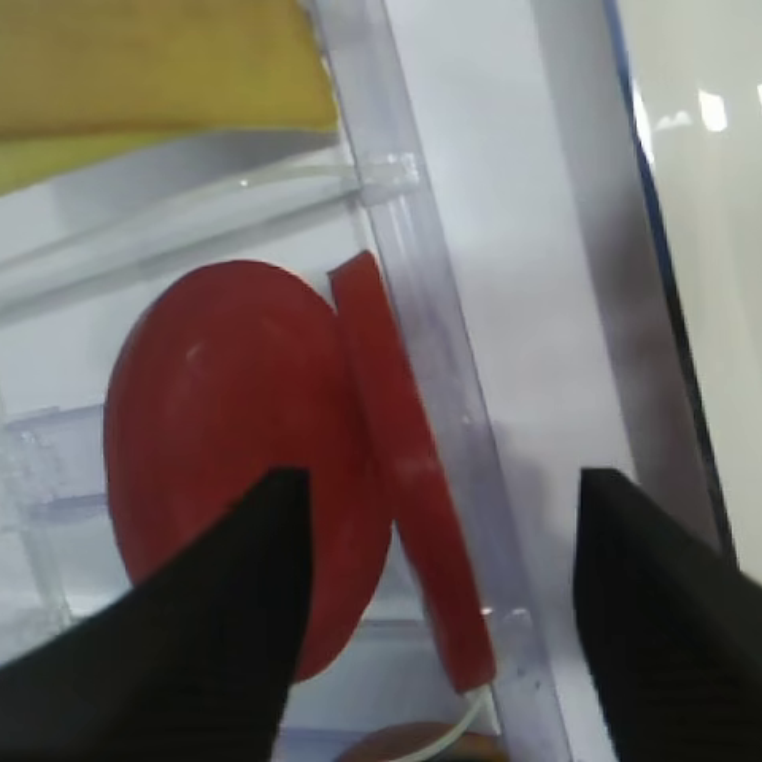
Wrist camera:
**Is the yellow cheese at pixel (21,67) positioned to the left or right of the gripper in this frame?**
left

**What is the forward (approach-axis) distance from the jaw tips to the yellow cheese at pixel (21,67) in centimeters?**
3.8cm

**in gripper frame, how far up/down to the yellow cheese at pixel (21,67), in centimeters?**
up: 6.6cm

